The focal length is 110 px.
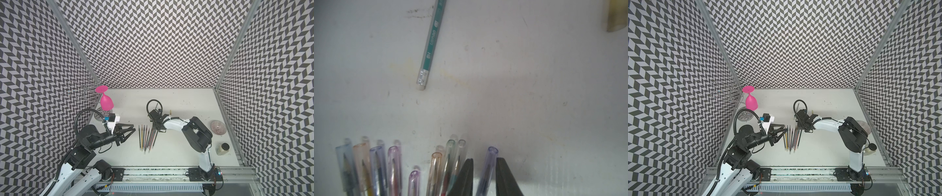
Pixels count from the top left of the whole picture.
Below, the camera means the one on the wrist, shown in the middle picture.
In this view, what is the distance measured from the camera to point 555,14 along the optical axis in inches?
3.70

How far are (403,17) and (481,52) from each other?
90mm

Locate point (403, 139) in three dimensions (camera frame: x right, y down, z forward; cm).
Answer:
(-8.1, 3.6, 11.7)

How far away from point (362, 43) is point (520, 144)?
194 millimetres

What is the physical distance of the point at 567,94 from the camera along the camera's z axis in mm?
94

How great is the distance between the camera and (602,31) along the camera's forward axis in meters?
0.089

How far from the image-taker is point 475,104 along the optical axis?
0.105 m

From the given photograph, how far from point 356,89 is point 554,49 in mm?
208

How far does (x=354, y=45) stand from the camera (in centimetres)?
12.2

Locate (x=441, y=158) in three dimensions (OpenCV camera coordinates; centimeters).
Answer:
(-3.9, 5.3, 11.1)

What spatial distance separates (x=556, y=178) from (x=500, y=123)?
0.215 ft

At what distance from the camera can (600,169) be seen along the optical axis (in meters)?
0.092

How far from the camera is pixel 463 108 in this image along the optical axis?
107 millimetres

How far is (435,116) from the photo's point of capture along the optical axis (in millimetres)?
111
